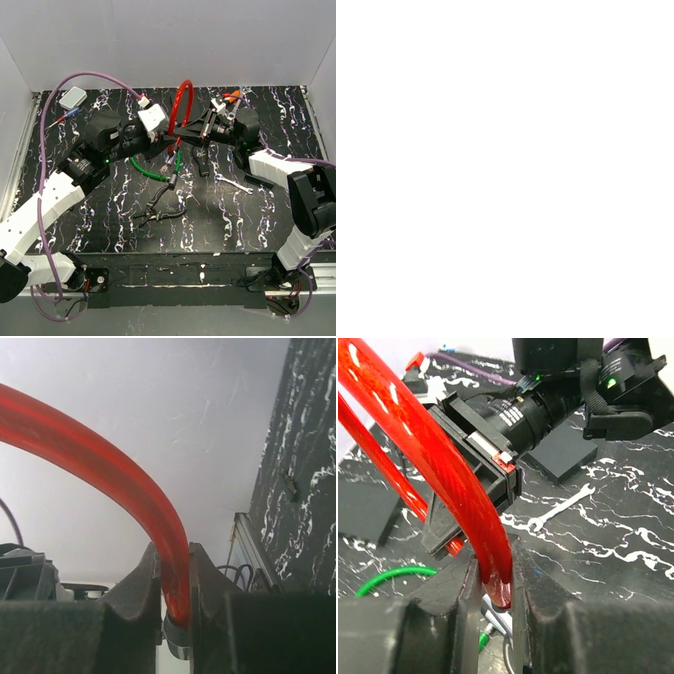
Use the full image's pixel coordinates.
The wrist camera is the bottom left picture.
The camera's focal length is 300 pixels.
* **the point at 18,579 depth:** 23.9 centimeters
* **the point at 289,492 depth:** 53.9 centimeters
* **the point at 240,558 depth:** 81.4 centimeters
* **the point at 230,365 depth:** 67.2 centimeters
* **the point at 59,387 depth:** 69.0 centimeters
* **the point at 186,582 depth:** 11.9 centimeters
